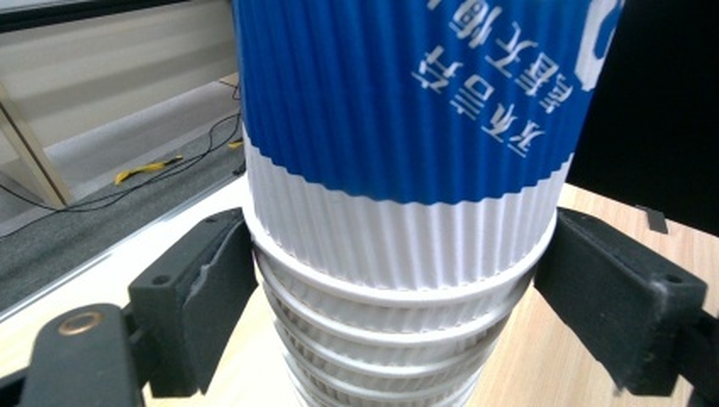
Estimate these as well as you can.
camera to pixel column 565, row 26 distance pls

Approx. 4.3 centimeters

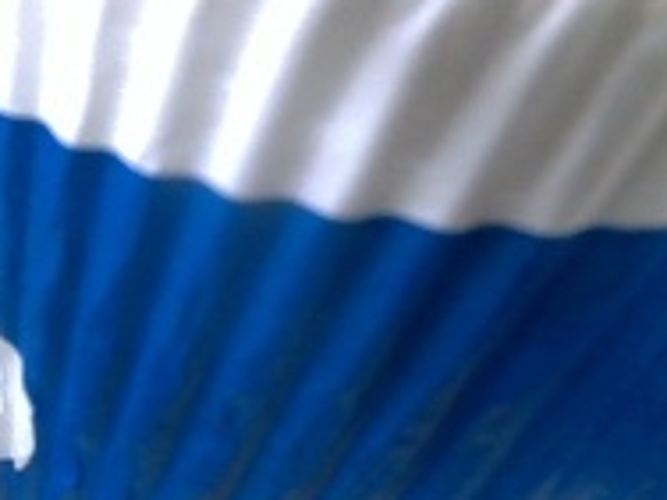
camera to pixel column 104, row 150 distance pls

Approx. 4.3 centimeters

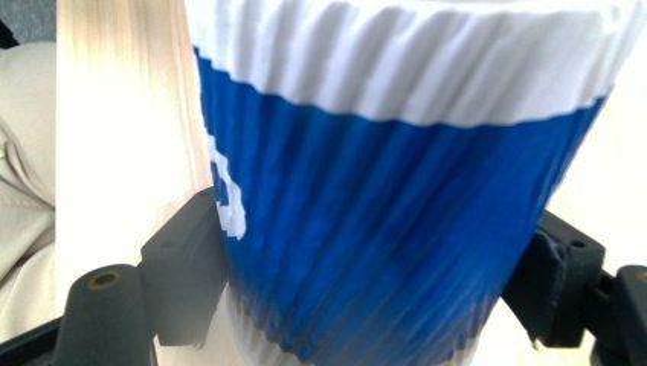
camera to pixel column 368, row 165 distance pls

Approx. 4.7 centimeters

